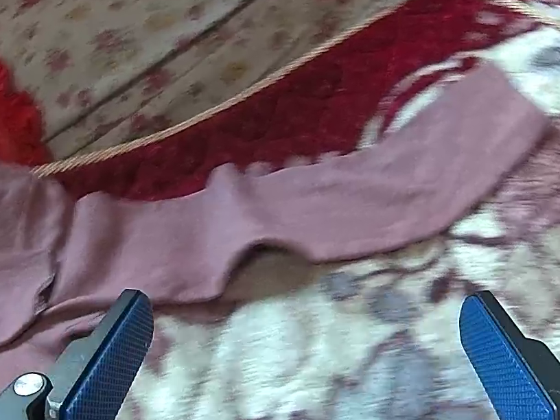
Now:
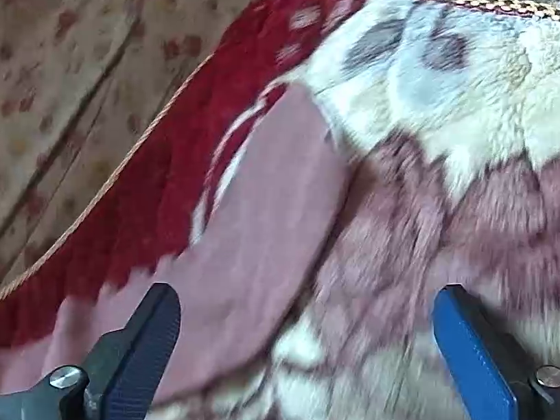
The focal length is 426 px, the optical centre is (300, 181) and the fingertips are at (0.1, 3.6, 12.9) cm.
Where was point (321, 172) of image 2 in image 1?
[520, 121]
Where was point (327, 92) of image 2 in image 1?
[516, 75]
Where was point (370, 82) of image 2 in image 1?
[551, 79]
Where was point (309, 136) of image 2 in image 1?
[511, 98]
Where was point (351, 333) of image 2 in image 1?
[534, 218]
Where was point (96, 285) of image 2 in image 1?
[242, 162]
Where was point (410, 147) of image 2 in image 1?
out of view
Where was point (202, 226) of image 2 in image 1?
[377, 137]
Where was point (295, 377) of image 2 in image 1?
[475, 247]
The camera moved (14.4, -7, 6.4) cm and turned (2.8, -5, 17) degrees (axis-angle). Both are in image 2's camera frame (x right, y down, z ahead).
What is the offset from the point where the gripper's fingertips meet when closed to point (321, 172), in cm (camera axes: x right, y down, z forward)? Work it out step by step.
Match in image 1: (520, 121)
Lens distortion: too large to triangulate
Estimated depth ≈ 18.3 cm
Right of the camera = (x − centre x) × depth / focal length = (321 − 300) × 18.3 / 426 = 0.9 cm
Down from the camera = (y − centre y) × depth / focal length = (172 − 181) × 18.3 / 426 = -0.4 cm
Offset = (right, down, depth) − fingertips = (0.9, -0.4, 18.3) − (0.1, 3.6, 12.9) = (0.8, -4.0, 5.4) cm
Between the fingers? no
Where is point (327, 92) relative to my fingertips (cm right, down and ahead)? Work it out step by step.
Match in image 1: (516, 75)
Lens distortion: too large to triangulate
Estimated depth ≈ 20.7 cm
Right of the camera = (x − centre x) × depth / focal length = (327 − 300) × 20.7 / 426 = 1.3 cm
Down from the camera = (y − centre y) × depth / focal length = (92 − 181) × 20.7 / 426 = -4.3 cm
Offset = (right, down, depth) − fingertips = (1.3, -4.3, 20.7) − (0.1, 3.6, 12.9) = (1.2, -7.9, 7.8) cm
Between the fingers? no
